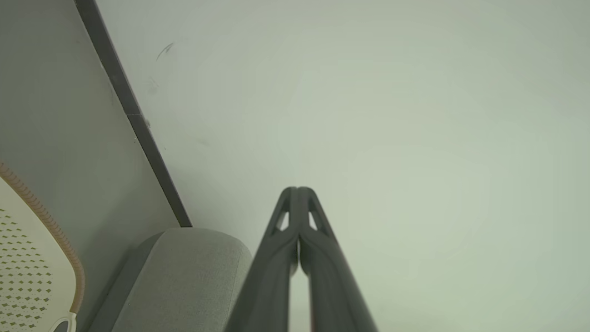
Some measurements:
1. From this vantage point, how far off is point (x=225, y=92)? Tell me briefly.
About 17.8 inches from the camera.
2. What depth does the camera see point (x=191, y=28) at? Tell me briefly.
Estimated at 16.4 inches.
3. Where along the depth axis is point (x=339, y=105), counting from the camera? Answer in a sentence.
It's 16.7 inches away.
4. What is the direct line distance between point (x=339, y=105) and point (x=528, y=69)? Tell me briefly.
Somewhere around 11.0 inches.
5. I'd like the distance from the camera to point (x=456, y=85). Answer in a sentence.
Point (x=456, y=85) sits about 15.4 inches away.
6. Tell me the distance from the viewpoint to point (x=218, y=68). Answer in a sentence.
It's roughly 17.1 inches from the lens.
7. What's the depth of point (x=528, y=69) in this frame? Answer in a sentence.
Point (x=528, y=69) sits about 14.6 inches away.
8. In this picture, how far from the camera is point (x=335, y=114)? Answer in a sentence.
The depth is 17.0 inches.
